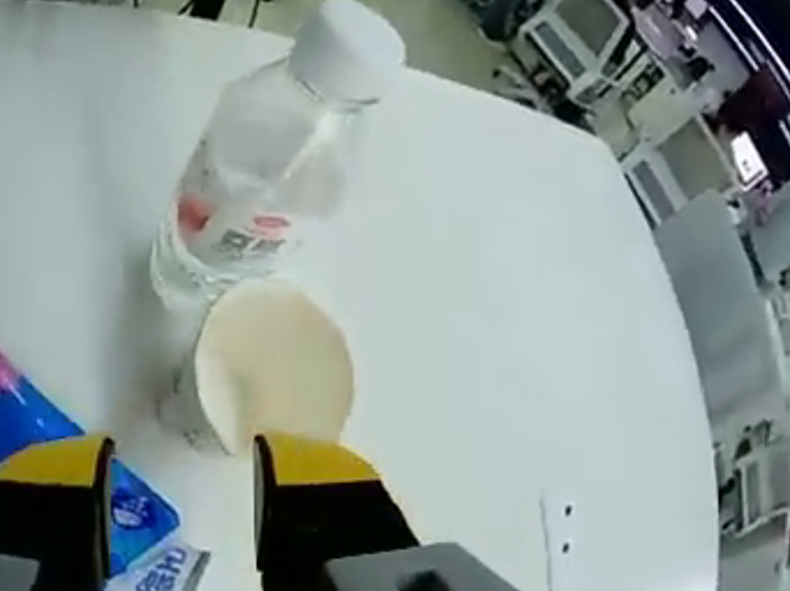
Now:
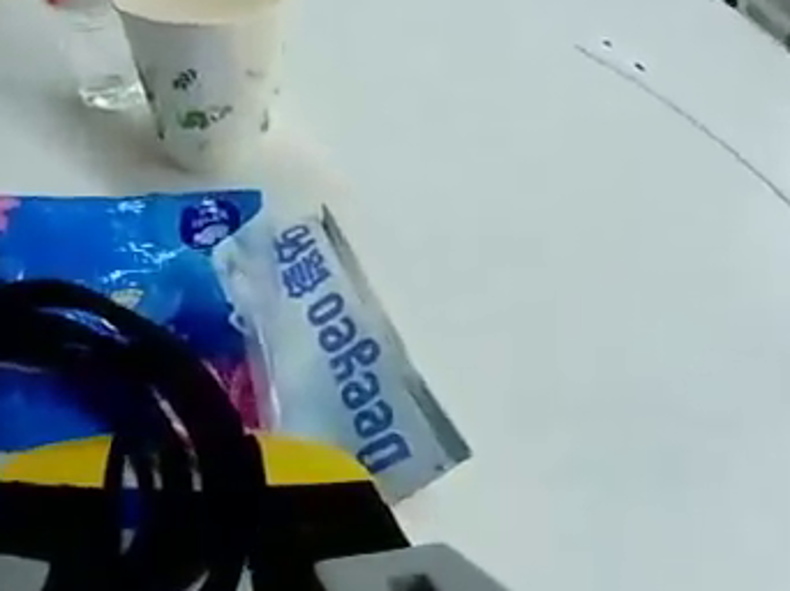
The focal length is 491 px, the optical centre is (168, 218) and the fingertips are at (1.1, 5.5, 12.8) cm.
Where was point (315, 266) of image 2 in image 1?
[163, 587]
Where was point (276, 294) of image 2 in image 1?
[129, 579]
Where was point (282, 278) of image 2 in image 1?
[143, 574]
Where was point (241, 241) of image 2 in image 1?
[137, 538]
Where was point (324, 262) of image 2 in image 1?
[171, 589]
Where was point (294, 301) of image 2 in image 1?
out of view
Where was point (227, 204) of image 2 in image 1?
[153, 508]
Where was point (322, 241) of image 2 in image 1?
[183, 575]
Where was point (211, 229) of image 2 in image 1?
[129, 514]
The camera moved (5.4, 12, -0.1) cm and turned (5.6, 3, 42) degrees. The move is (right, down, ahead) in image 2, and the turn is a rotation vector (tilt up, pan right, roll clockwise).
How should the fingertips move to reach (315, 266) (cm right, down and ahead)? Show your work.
In image 1: (163, 587)
Lens distortion: too large to triangulate
Estimated depth ~ 15.1 cm
Right of the camera ~ 4.7 cm
Down from the camera ~ 1.5 cm
Offset = (right, down, depth) - fingertips = (4.7, 1.5, 15.1) - (1.1, 5.5, 12.8) = (3.6, -4.0, 2.3) cm
Is that point where the fingertips would close? no
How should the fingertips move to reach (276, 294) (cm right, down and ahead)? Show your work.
In image 1: (129, 579)
Lens distortion: too large to triangulate
Estimated depth ~ 15.3 cm
Right of the camera = (x - centre x) * depth / focal length = (276 - 168) * 15.3 / 491 = 3.4 cm
Down from the camera = (y - centre y) * depth / focal length = (294 - 218) * 15.3 / 491 = 2.4 cm
Offset = (right, down, depth) - fingertips = (3.4, 2.4, 15.3) - (1.1, 5.5, 12.8) = (2.3, -3.1, 2.5) cm
Is that point where the fingertips would close? no
